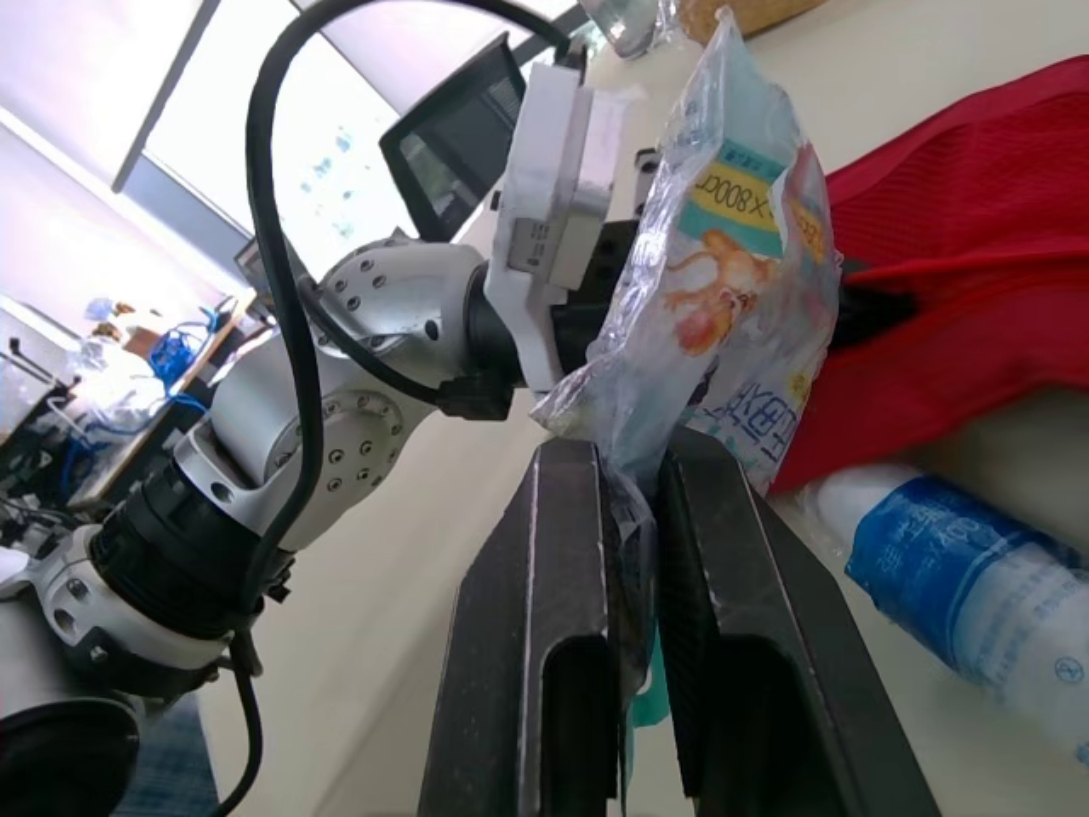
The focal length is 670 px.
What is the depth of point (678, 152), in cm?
9.3
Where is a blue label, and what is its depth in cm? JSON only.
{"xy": [924, 545], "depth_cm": 16.7}
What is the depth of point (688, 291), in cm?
8.5
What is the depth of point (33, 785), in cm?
22.3
